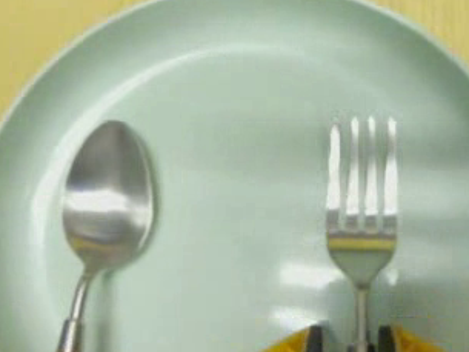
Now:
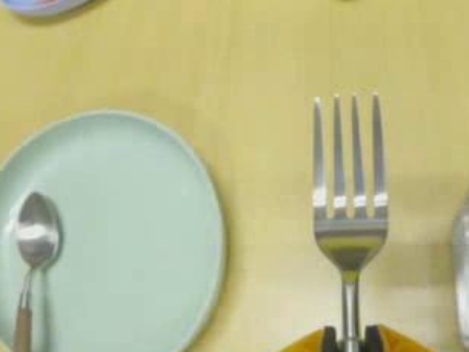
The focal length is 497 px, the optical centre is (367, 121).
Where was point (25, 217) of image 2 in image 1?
[88, 167]
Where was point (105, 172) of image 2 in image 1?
[242, 91]
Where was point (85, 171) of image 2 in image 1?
[204, 89]
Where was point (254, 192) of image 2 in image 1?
out of view
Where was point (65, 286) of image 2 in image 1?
[157, 299]
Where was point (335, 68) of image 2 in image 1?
out of view
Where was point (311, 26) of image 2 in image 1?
out of view
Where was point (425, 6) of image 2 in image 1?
out of view
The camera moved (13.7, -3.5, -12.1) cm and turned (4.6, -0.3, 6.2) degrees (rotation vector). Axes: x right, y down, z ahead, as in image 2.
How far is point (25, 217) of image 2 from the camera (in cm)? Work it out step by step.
Same point in image 1: (88, 167)
Lens distortion: too large to triangulate
Depth ≈ 28.0 cm
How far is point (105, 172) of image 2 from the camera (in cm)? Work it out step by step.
Same point in image 1: (242, 91)
Lens distortion: too large to triangulate
Depth ≈ 30.7 cm
